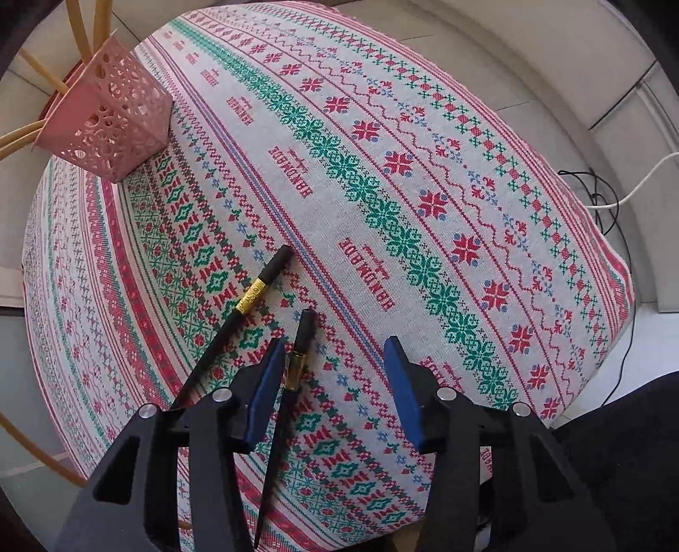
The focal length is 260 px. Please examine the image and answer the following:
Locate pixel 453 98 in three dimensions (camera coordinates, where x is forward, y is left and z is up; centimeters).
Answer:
(12.7, -7.7, 11.9)

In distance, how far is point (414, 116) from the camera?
5.16 inches

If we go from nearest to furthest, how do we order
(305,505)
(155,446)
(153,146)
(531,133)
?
(155,446) → (305,505) → (153,146) → (531,133)

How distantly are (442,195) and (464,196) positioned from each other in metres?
0.013

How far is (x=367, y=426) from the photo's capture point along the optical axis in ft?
0.393

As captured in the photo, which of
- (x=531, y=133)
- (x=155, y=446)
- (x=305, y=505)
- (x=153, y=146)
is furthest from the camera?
(x=531, y=133)

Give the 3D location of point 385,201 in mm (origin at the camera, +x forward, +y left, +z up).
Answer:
(129, -26, 41)

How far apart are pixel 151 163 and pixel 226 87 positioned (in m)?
0.085

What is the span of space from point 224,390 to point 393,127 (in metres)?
0.156

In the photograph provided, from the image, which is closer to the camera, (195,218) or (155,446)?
(155,446)

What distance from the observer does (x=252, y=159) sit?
5.58 inches

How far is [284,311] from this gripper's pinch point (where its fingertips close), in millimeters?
34

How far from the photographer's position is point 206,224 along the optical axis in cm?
14.2

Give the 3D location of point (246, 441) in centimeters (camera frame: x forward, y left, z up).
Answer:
(6.3, 2.6, -4.6)

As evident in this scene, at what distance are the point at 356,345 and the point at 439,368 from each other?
44 millimetres

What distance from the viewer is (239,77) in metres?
0.153

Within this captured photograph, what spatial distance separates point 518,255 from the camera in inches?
4.59

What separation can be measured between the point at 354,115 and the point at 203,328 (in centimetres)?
15.5

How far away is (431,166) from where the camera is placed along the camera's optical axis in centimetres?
12.7

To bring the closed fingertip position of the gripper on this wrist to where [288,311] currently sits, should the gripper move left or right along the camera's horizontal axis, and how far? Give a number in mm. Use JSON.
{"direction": "left", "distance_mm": 25}

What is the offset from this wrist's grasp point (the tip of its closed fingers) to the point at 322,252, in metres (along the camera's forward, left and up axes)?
(0.002, 0.008, 0.051)

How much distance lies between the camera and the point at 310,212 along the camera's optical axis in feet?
0.439

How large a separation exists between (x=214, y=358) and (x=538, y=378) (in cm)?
18.7

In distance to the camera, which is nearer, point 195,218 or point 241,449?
point 241,449

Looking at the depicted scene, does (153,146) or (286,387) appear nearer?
(286,387)

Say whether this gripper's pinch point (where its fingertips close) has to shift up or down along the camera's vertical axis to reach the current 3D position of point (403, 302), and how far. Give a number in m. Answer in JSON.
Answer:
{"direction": "up", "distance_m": 0.026}

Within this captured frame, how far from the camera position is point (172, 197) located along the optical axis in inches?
5.81
